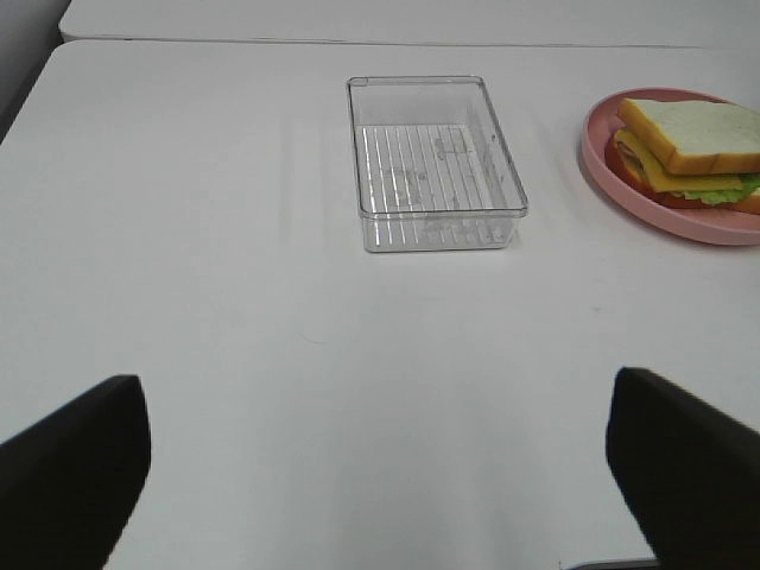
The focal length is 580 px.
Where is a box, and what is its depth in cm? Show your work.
Pixel: (435, 162)
Edges: (356, 165), (512, 160)
Size in pixels = √((512 − 356)² + (165 − 160)²) = 156 px
Real size ≈ 14.7 cm
Depth = focal length × real size ÷ size in pixels = 580 × 14.7 ÷ 156 = 54.7 cm
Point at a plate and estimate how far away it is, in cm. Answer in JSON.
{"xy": [600, 162], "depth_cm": 53.2}
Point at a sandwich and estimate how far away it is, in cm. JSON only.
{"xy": [694, 151], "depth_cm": 49.4}
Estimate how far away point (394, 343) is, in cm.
42.3
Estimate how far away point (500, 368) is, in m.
0.414
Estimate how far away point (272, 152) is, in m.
0.556
